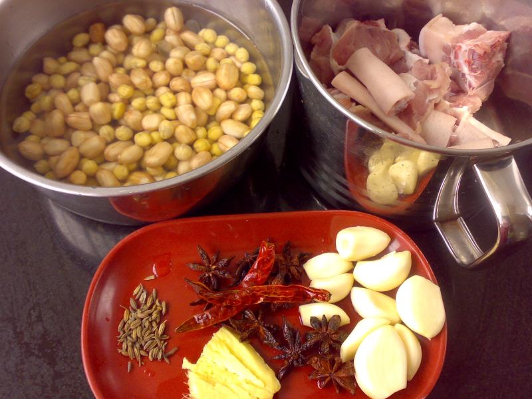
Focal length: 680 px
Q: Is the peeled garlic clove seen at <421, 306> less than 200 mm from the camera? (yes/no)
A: No
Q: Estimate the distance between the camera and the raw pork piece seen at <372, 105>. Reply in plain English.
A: 364 mm from the camera.
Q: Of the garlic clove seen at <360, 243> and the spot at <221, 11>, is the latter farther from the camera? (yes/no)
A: Yes
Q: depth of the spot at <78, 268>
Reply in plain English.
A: Roughly 394 mm from the viewpoint.
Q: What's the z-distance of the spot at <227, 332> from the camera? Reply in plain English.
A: Its depth is about 357 mm.
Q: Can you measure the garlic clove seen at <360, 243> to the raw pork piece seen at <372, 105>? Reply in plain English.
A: Approximately 75 mm.
